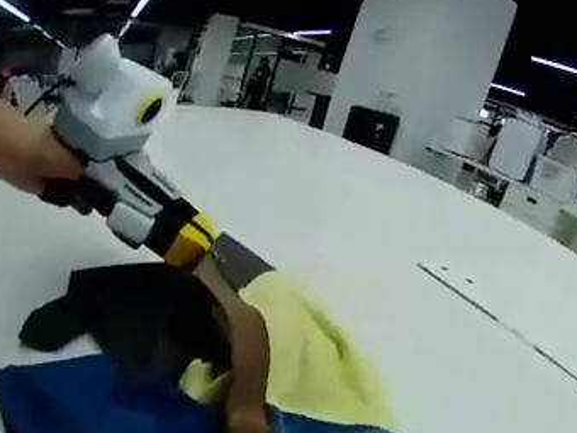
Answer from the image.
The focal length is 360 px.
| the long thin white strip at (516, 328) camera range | 30 cm |
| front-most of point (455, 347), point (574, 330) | point (455, 347) |
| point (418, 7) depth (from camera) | 253 cm |
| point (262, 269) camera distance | 22 cm |
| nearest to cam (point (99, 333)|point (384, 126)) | point (99, 333) |
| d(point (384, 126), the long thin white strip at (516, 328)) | 248 cm |
